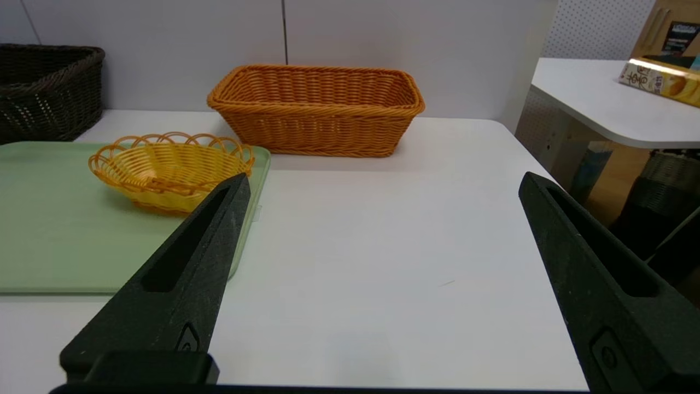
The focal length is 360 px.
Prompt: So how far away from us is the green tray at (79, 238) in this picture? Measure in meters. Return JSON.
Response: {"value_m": 0.36}

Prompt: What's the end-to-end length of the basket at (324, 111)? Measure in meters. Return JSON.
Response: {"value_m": 0.26}

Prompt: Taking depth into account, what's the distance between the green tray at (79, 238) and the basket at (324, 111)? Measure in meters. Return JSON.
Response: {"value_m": 0.30}

